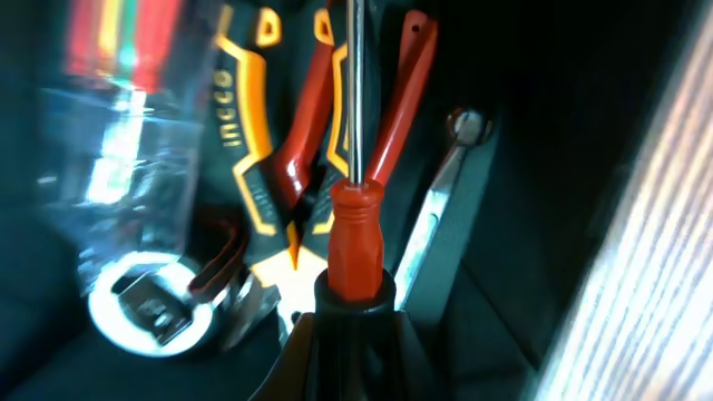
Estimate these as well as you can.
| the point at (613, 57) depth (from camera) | 9.6 cm. |
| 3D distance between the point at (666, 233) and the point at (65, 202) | 26.1 cm. |
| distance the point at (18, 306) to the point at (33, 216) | 3.5 cm. |
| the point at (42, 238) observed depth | 13.8 cm. |
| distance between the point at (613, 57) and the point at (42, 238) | 20.2 cm. |
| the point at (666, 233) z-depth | 17.0 cm. |
